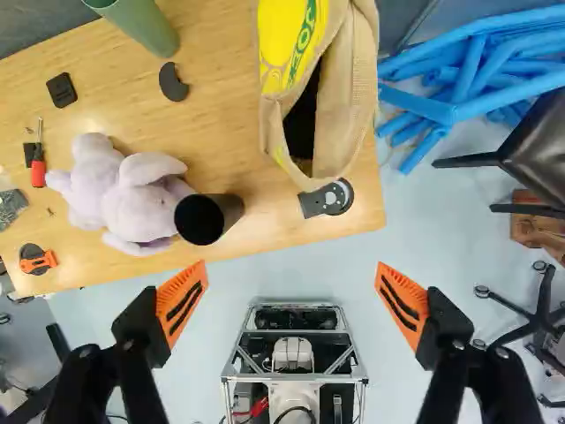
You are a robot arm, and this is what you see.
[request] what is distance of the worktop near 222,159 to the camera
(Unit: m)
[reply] Approximately 0.500 m.
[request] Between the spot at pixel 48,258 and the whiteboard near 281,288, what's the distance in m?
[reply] I can't see the whiteboard here.
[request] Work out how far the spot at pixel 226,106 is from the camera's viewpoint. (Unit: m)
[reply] Approximately 0.477 m.
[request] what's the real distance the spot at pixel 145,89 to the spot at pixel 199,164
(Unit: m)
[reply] Approximately 0.202 m.
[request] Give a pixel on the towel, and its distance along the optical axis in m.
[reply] I can't find the towel in this picture.
